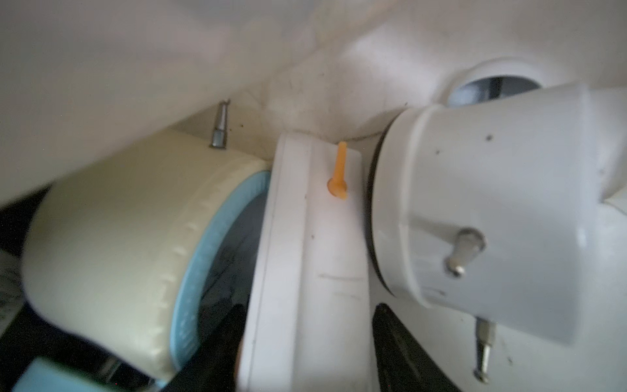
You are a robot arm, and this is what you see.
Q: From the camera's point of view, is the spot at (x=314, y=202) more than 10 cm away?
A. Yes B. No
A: B
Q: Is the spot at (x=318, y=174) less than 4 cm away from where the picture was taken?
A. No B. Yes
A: A
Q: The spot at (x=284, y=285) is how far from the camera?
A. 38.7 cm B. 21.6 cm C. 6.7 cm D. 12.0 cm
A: C
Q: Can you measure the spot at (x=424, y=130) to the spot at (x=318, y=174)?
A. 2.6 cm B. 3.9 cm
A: B
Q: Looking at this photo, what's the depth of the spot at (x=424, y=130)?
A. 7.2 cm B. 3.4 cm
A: A
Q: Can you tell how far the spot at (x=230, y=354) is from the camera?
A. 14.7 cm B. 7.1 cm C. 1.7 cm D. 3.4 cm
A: B
